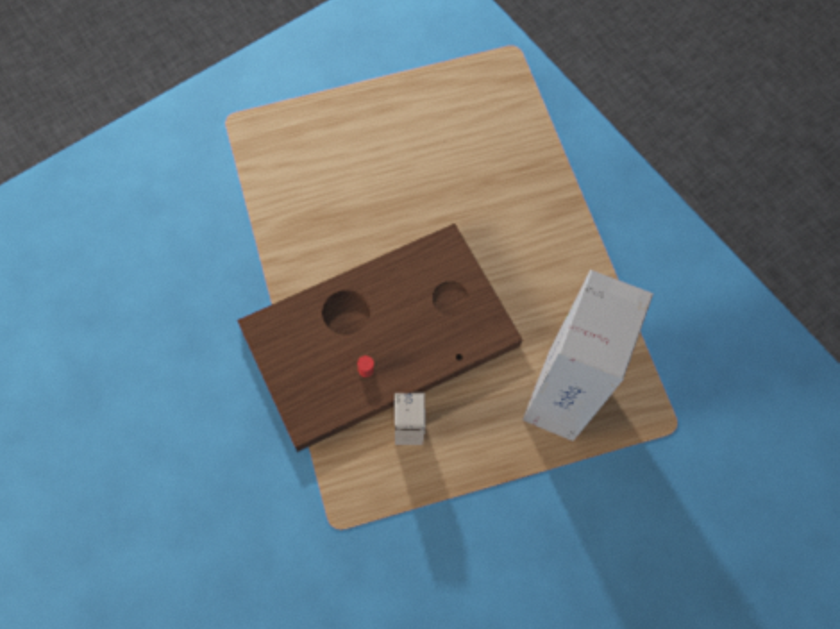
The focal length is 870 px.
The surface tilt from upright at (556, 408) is 0 deg.
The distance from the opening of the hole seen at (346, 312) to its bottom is 0.011 m.
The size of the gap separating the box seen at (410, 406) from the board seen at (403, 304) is 0.006 m.
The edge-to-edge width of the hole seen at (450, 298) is 0.029 m.
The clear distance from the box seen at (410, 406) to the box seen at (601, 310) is 0.074 m.
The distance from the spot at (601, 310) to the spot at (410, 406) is 0.150 m.
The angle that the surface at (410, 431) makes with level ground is 88 deg.
